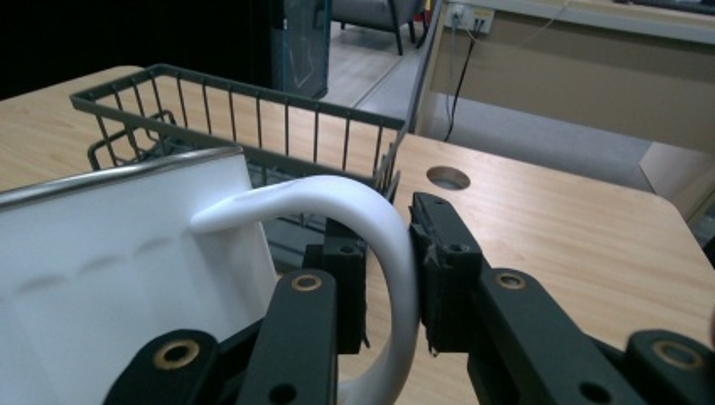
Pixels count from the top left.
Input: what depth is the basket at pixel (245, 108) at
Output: around 51.7 cm
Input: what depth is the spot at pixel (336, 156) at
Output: around 43.3 cm
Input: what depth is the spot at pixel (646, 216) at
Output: around 39.0 cm
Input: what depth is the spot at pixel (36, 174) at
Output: around 35.2 cm
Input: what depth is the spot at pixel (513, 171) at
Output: around 44.2 cm
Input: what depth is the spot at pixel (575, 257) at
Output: around 32.7 cm
